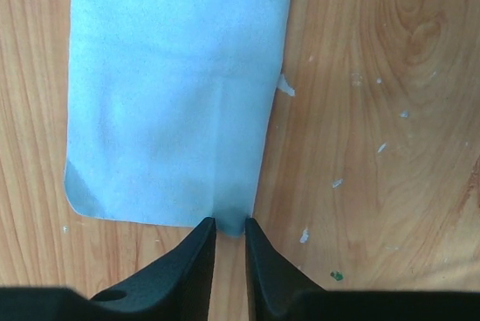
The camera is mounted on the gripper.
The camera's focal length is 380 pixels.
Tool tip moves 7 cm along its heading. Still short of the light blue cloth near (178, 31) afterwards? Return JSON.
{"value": false}

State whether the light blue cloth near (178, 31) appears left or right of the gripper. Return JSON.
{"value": "left"}

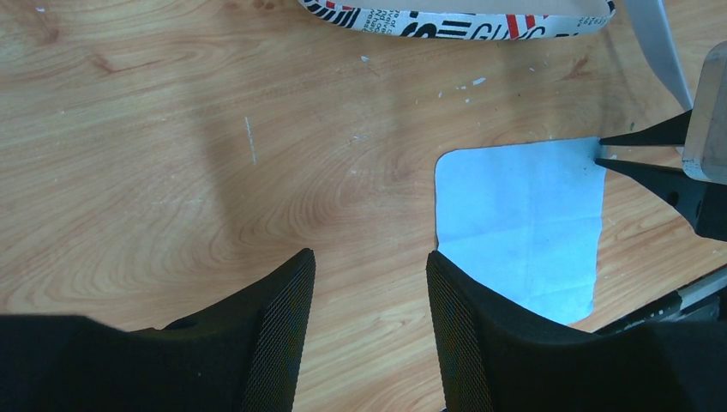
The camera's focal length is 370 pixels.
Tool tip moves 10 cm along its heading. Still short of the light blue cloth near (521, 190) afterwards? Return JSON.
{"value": false}

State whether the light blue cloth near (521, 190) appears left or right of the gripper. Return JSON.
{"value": "right"}

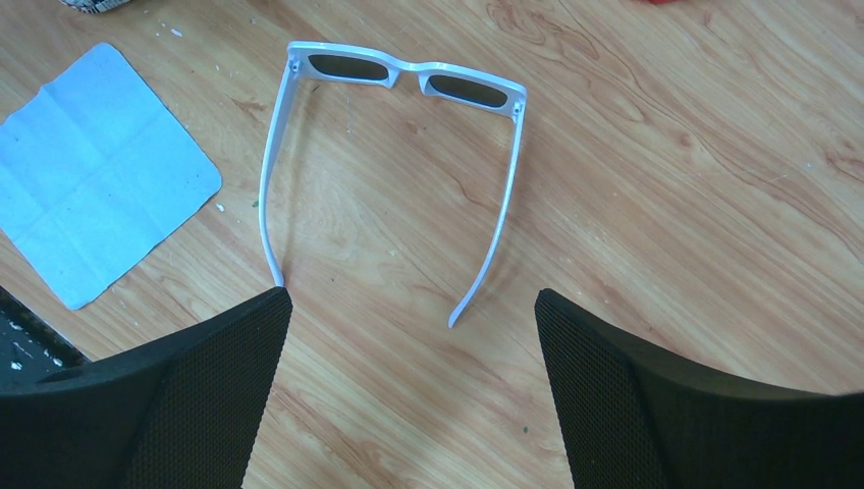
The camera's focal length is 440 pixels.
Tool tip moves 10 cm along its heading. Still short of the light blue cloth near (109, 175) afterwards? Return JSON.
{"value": true}

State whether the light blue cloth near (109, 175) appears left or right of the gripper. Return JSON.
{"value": "left"}

